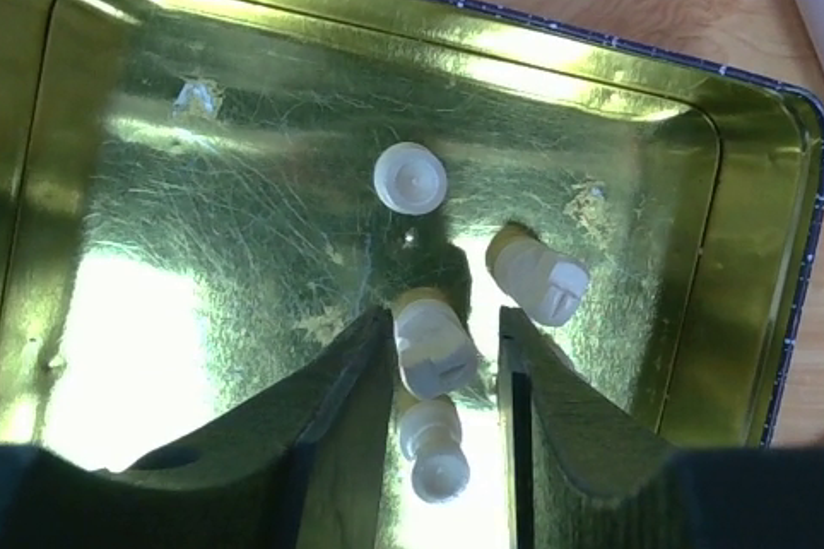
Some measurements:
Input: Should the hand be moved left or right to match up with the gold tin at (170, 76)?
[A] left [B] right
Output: [A] left
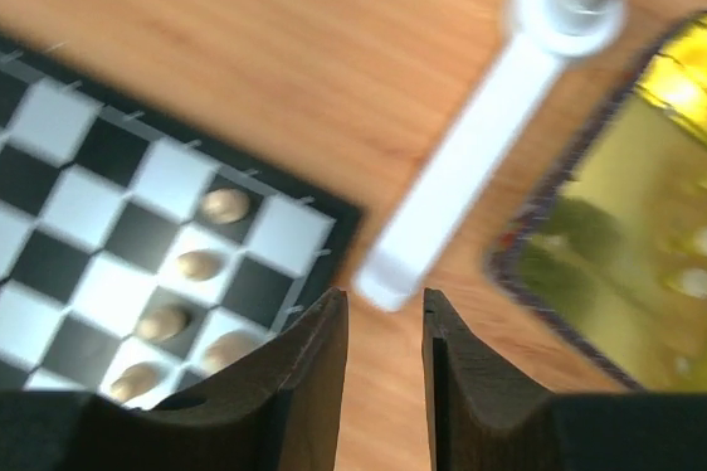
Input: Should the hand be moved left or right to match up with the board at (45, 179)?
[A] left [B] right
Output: [A] left
